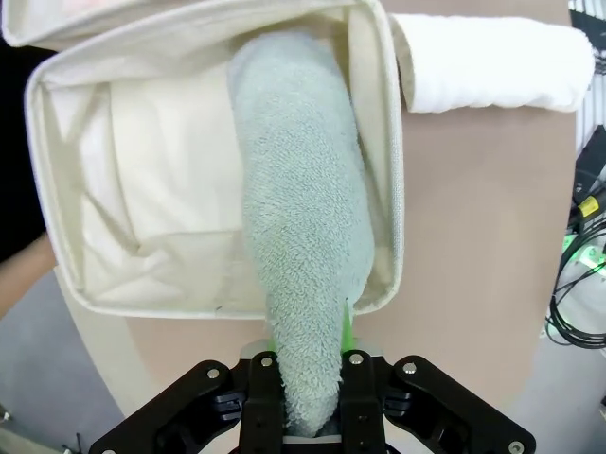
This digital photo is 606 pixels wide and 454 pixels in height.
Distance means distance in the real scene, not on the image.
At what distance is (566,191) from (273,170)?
1.292ft

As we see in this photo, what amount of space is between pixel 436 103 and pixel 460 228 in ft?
0.52

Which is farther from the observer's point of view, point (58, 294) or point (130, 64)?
point (58, 294)

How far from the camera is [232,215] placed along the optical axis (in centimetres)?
34.6

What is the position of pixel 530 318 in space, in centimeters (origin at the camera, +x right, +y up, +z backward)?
(32.6, -12.4, -40.2)

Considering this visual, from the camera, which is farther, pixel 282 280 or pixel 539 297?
pixel 539 297

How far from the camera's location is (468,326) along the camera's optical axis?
40.5 cm

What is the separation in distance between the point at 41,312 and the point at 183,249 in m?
1.87

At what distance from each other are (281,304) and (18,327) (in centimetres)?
241.0

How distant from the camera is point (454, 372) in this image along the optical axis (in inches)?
17.09

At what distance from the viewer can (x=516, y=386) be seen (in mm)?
452

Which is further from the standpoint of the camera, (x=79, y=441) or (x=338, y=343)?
(x=79, y=441)

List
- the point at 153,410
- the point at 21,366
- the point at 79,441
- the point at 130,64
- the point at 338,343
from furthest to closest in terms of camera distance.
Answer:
the point at 79,441
the point at 21,366
the point at 130,64
the point at 338,343
the point at 153,410

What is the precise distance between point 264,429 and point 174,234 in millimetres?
304

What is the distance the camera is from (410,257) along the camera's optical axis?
1.211 feet

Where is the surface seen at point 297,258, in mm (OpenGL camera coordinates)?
(-1, -10, -126)

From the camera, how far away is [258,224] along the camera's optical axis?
137 millimetres

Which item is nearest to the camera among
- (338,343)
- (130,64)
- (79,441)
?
(338,343)

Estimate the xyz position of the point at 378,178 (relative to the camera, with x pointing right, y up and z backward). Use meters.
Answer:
(0.050, 0.034, -0.218)

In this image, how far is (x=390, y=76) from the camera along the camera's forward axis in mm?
182

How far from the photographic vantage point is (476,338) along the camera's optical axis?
1.351 ft

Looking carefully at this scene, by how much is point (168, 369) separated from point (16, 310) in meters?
1.94

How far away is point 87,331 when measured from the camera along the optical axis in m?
1.54
